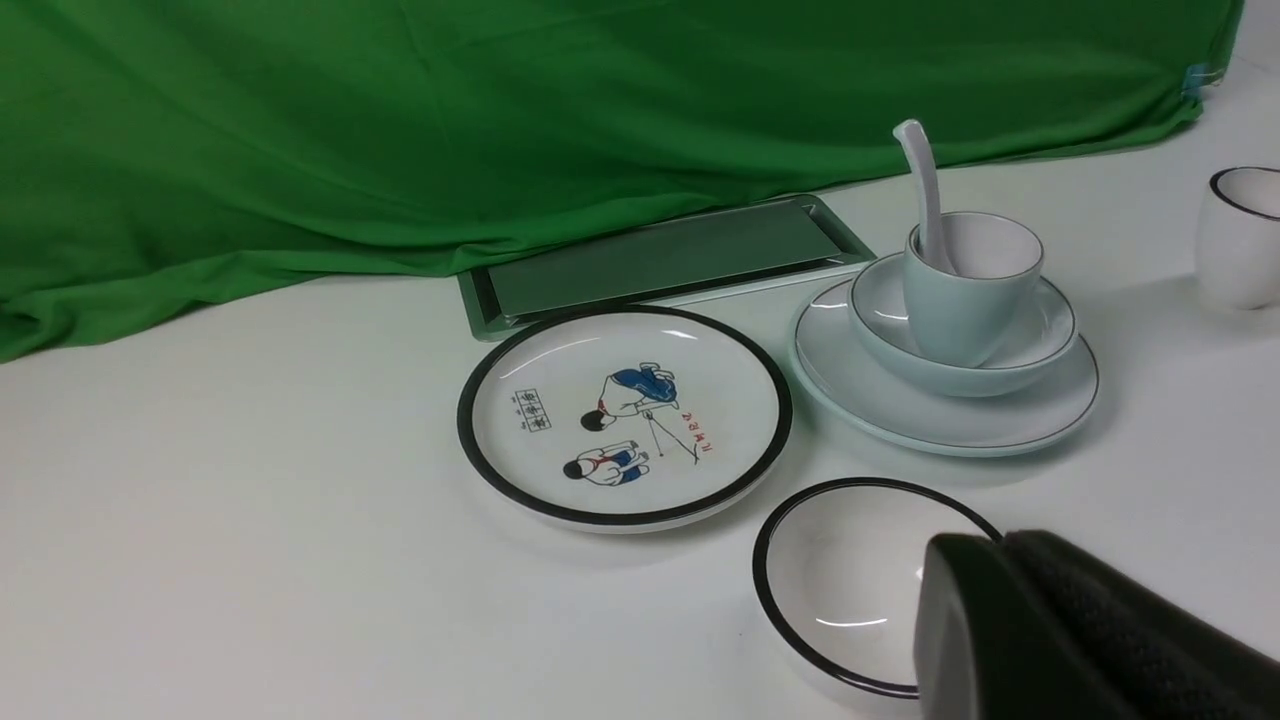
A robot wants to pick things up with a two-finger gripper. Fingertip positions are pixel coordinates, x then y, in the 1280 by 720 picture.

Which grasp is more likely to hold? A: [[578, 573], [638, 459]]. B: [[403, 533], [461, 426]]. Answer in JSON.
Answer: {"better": "A", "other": "finger_hits_object"}

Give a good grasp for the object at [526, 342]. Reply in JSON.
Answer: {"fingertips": [[519, 550], [564, 439]]}

